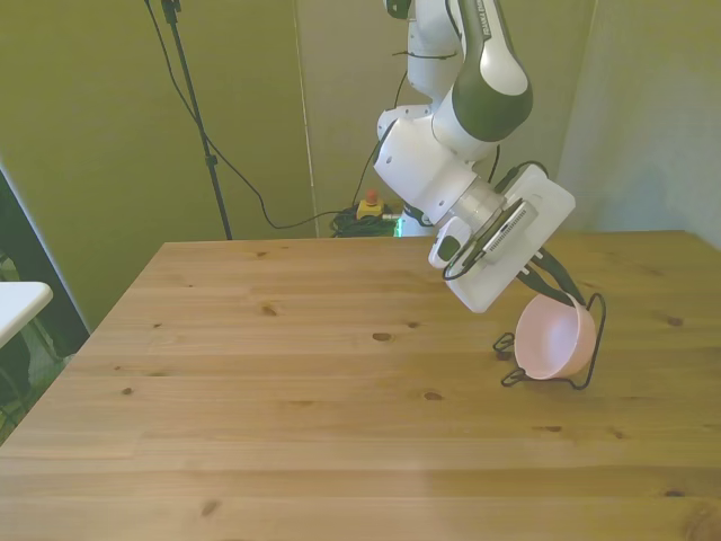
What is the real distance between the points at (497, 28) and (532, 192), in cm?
21.2
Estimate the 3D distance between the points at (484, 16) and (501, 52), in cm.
7.1
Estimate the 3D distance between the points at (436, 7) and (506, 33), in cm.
13.1
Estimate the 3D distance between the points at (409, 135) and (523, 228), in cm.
18.9
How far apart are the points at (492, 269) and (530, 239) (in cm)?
6.1
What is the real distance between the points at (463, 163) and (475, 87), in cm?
11.1
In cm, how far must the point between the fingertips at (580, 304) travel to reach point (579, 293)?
2.0
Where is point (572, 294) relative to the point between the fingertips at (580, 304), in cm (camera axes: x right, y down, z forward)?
-1.4, -1.4, -0.8
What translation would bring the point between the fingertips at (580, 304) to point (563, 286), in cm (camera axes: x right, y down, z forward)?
-2.7, -2.4, -1.0
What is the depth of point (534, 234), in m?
0.58
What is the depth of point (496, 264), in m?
0.58
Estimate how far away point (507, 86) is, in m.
0.51
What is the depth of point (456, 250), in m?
0.57
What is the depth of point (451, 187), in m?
0.56
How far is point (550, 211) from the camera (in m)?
0.57
